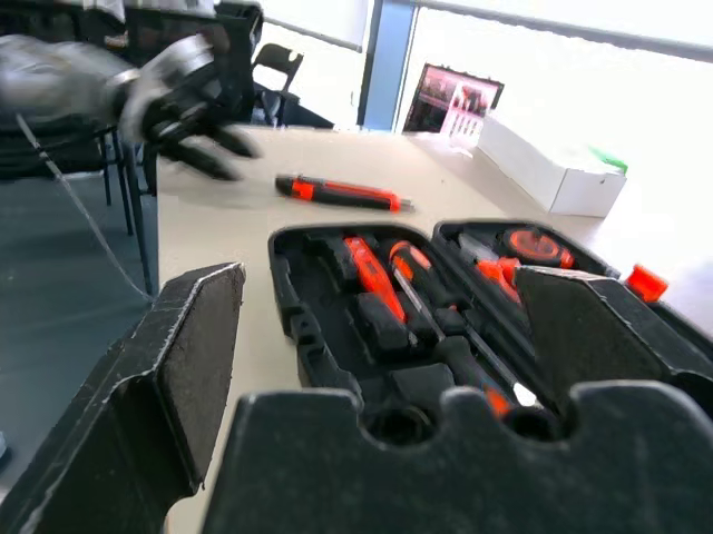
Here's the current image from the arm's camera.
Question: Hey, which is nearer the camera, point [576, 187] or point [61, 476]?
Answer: point [61, 476]

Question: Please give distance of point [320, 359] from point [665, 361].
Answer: about 7.9 inches

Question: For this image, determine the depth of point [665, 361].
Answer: about 2.3 inches

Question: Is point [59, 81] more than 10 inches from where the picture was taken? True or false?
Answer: true

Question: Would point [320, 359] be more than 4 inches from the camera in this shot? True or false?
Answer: true

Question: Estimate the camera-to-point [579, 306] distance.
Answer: about 3.0 inches

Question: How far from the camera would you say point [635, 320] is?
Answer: about 2.7 inches

